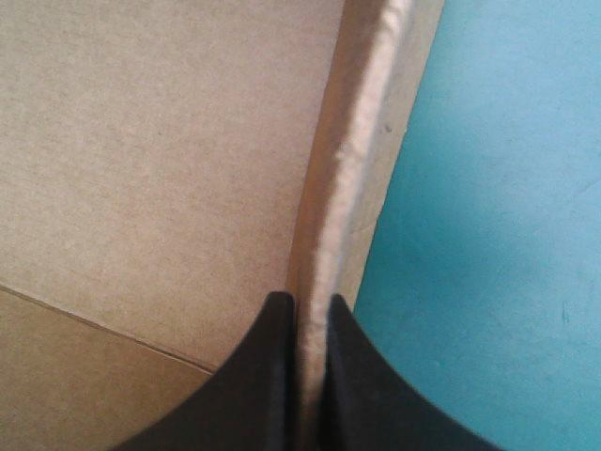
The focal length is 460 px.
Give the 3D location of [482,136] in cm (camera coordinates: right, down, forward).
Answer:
(6.3, -2.3, 16.0)

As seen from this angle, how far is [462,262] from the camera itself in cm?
16.7

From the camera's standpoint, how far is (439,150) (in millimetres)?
164

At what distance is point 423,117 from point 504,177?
34 millimetres

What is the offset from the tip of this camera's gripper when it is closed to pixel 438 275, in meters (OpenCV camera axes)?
(0.049, -0.006, 0.048)

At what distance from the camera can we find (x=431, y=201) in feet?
0.548

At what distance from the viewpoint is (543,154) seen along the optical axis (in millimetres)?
156

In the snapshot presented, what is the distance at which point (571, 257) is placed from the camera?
15.7cm

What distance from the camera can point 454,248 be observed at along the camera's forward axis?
0.167 meters

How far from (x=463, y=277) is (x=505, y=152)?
0.046m

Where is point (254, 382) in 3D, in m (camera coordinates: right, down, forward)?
(-0.008, 0.030, 0.077)

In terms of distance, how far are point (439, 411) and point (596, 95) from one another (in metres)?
0.127

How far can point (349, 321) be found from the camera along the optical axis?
0.101m

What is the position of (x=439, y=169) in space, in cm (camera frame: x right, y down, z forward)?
(5.0, -1.2, 16.5)

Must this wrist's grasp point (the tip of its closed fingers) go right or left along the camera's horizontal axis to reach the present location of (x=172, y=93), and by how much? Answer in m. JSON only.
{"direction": "left", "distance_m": 0.050}

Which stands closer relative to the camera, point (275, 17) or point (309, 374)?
point (309, 374)

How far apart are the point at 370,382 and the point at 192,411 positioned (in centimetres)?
2.9

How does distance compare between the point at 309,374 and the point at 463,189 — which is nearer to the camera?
the point at 309,374

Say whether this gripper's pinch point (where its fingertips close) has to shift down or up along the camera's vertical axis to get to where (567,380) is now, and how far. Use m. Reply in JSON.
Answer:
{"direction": "down", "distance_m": 0.029}

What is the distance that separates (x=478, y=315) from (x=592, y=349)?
3.8 centimetres

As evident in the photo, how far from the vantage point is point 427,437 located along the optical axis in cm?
6.2

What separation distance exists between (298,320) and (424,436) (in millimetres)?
48

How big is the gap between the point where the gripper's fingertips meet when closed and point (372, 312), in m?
0.062

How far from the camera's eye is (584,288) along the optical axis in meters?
0.157
